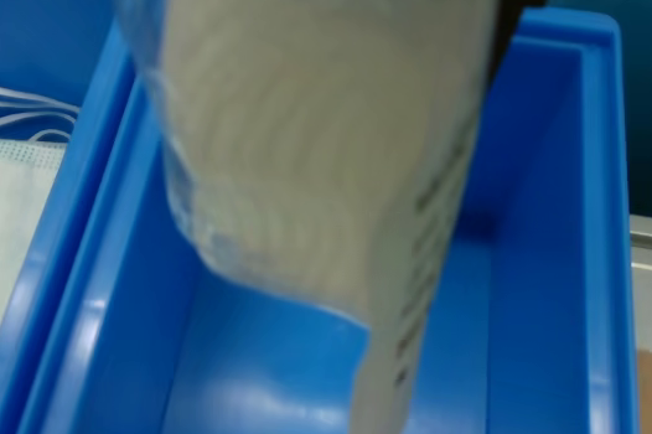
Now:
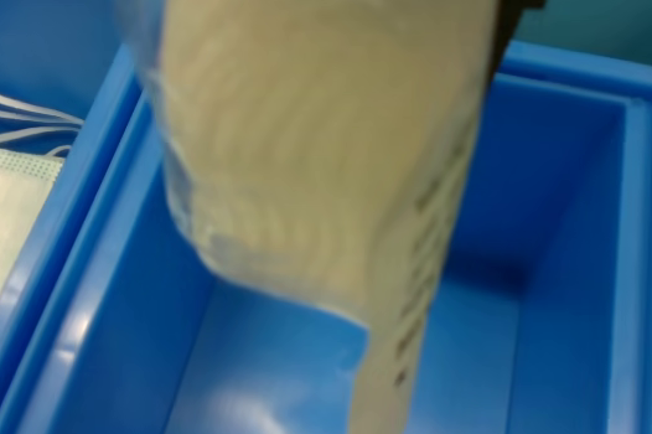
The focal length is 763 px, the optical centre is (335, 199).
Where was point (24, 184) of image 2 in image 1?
[10, 169]
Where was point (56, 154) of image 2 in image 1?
[39, 138]
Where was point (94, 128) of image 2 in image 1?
[99, 100]
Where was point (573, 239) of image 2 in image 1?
[541, 182]
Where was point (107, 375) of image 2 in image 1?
[130, 328]
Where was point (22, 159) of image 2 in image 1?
[7, 145]
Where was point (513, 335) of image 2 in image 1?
[489, 279]
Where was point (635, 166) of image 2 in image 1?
[595, 107]
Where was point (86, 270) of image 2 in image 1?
[107, 230]
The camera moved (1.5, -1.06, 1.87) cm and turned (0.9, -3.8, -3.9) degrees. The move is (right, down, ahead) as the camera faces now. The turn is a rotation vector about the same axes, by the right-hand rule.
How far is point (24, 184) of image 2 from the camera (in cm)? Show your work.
Same point in image 1: (10, 169)
Lens distortion: small
Corrected for the turn = (10, 169) rotated by (-0.9, 3.8, 3.9) degrees = (71, 162)
Disparity in x = 71 − 24 = 47 px
Pixels from centre = 71 − 335 = -264 px
Depth = (focal length × move right − pixels from centre × move ahead) / disparity = (763 × 1.5 − (-264) × 1.87) / 47 = (1144.5 − (-493.68)) / 47 = 1638.18 / 47 = 34.9 cm
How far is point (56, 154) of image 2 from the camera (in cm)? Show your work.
Same point in image 1: (39, 138)
Lens distortion: small
Corrected for the turn = (39, 138) rotated by (-0.9, 3.8, 3.9) degrees = (100, 133)
Disparity in x = 100 − 56 = 44 px
Pixels from centre = 100 − 335 = -235 px
Depth = (focal length × move right − pixels from centre × move ahead) / disparity = (763 × 1.5 − (-235) × 1.87) / 44 = (1144.5 − (-439.45)) / 44 = 1583.95 / 44 = 36.0 cm
